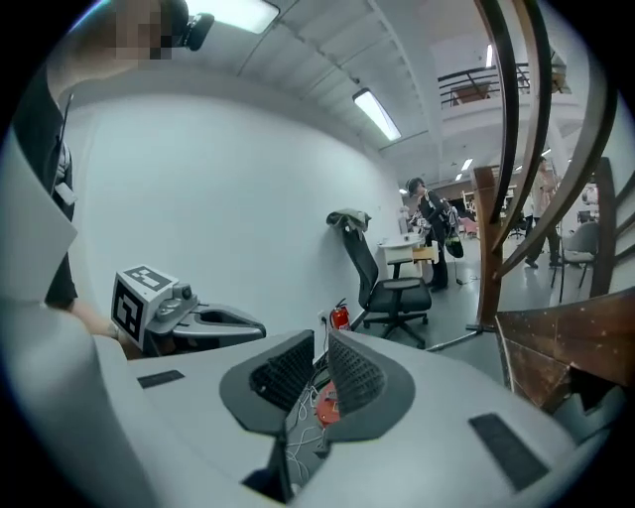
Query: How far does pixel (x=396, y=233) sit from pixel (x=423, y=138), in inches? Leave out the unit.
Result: 83.1
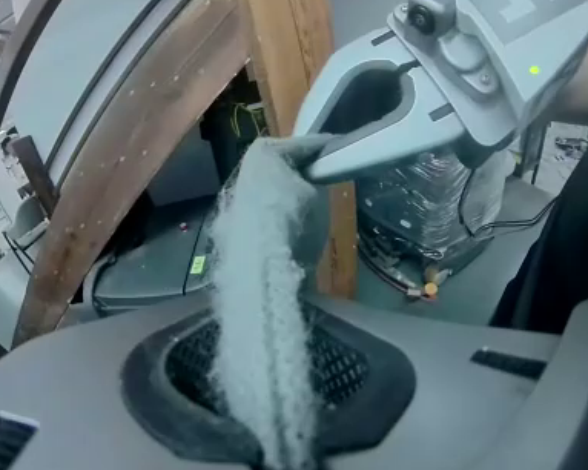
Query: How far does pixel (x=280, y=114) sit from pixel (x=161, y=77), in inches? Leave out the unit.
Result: 12.4
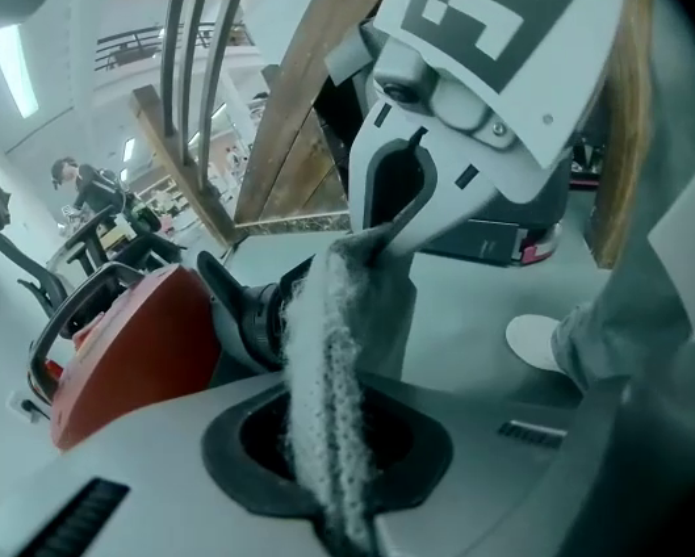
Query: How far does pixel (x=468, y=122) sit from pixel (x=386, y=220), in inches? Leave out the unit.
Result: 3.6
